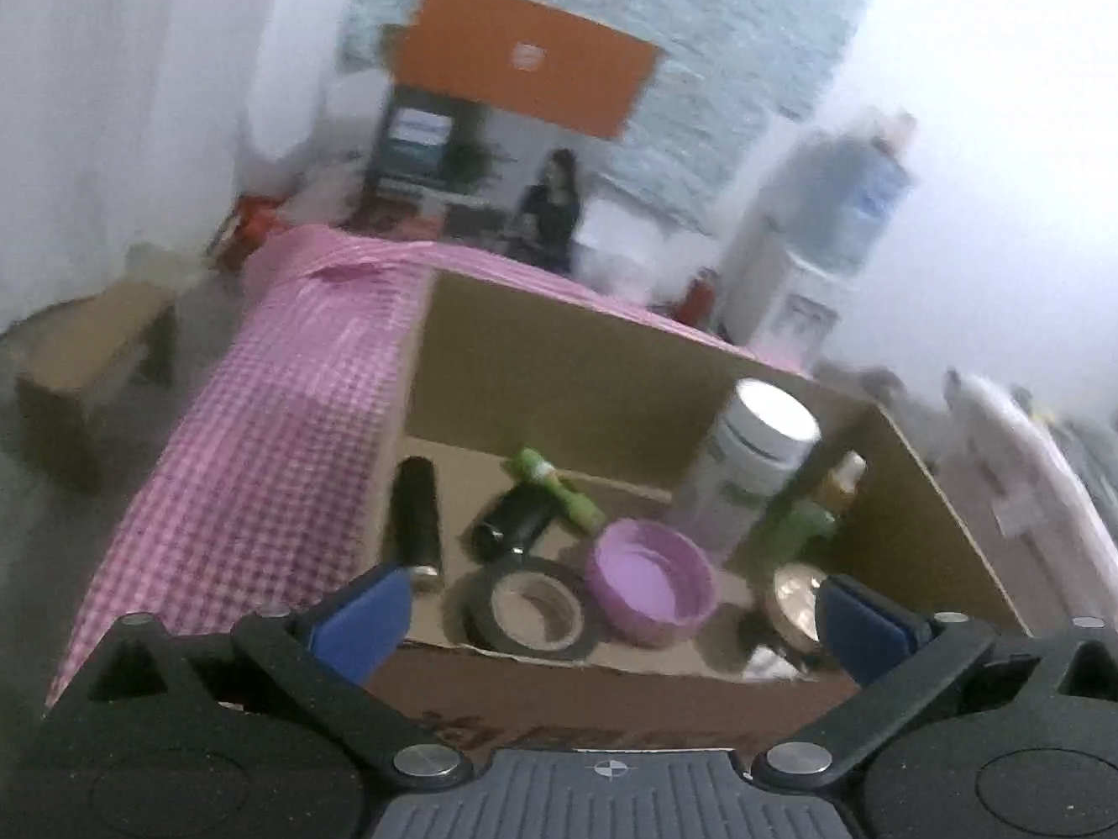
What sign is the white jar's horizontal offset from centre if rightward counts as positive, positive or negative? positive
For a narrow frame that holds only half the photo, left or right, which half should go in so the white jar is included? right
